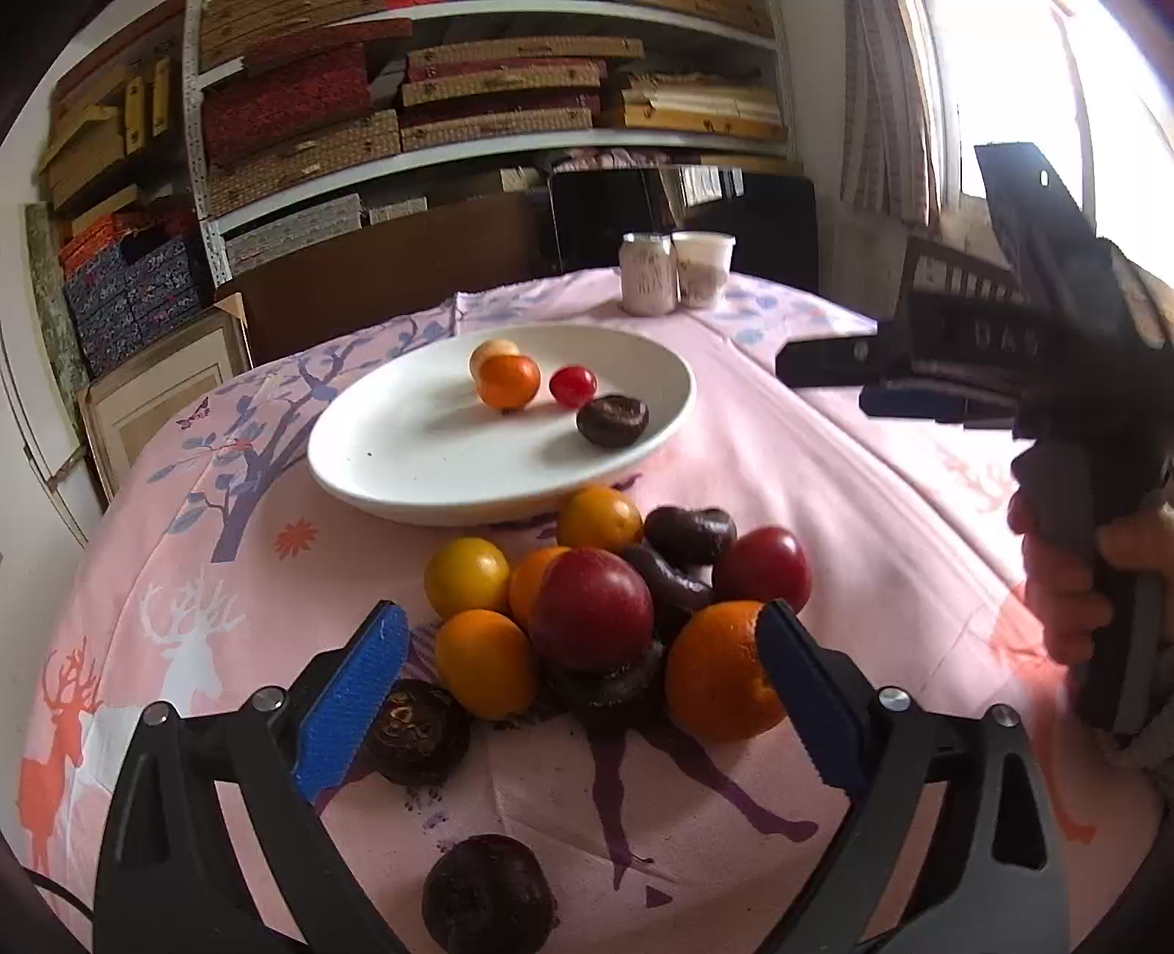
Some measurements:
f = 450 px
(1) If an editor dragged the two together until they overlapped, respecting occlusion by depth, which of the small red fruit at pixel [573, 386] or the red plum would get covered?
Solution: the small red fruit
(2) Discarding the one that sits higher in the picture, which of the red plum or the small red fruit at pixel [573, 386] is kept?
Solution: the red plum
